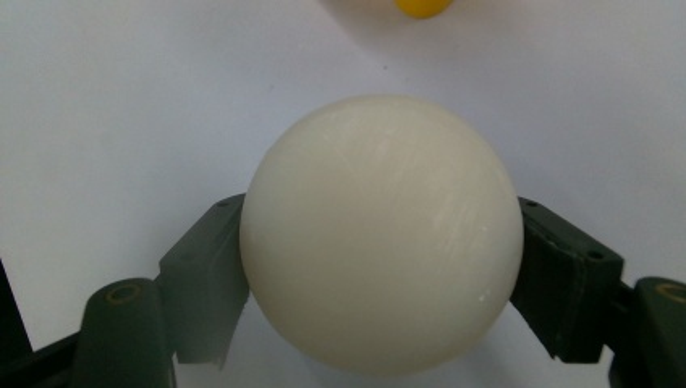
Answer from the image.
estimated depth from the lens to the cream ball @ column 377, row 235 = 6.3 cm.
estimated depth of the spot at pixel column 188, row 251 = 6.8 cm.
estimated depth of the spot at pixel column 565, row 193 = 14.3 cm.
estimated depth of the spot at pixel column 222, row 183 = 15.6 cm.
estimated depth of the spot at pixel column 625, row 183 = 14.1 cm.
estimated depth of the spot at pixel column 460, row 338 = 6.6 cm.
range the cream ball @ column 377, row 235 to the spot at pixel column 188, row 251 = 3.7 cm.
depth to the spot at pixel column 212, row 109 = 16.3 cm.
